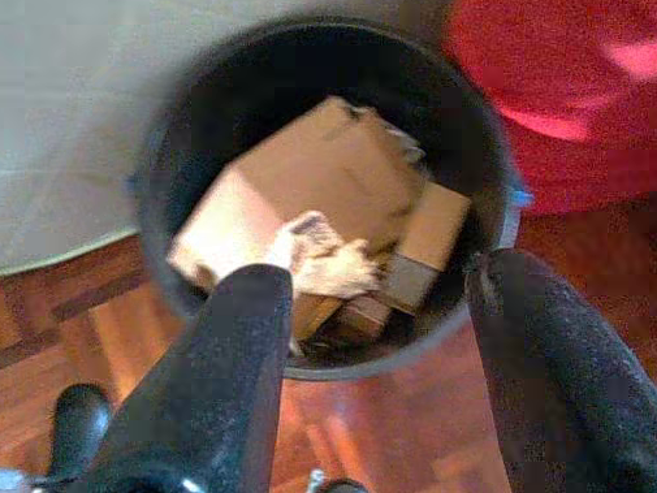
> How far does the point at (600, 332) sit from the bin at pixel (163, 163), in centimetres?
Around 36.8 cm
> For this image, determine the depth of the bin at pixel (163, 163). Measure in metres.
Around 0.391 m
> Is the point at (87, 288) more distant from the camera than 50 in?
No
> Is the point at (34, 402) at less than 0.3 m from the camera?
No
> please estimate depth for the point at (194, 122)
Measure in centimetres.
Around 40.8 cm
